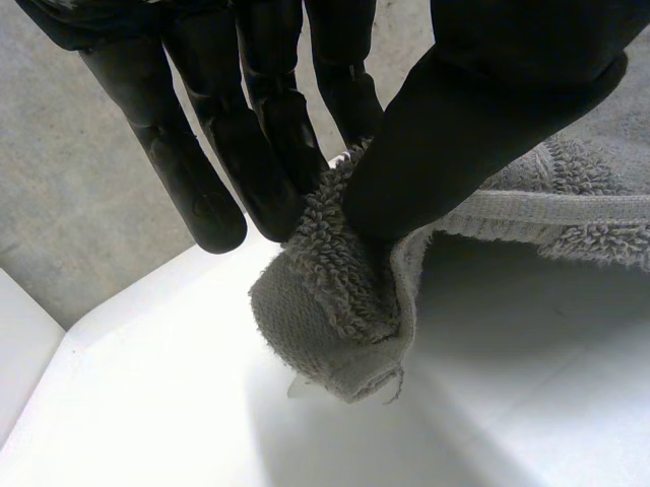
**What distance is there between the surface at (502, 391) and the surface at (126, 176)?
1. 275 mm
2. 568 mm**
2

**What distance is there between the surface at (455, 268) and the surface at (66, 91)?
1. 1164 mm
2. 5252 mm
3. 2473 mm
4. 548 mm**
4

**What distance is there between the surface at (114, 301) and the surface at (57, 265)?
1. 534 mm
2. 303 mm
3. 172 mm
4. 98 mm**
4

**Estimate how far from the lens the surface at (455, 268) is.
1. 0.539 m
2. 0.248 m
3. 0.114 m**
2

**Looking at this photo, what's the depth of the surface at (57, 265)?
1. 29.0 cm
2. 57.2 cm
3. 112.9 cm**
2

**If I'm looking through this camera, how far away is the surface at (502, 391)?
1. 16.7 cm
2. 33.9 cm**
1

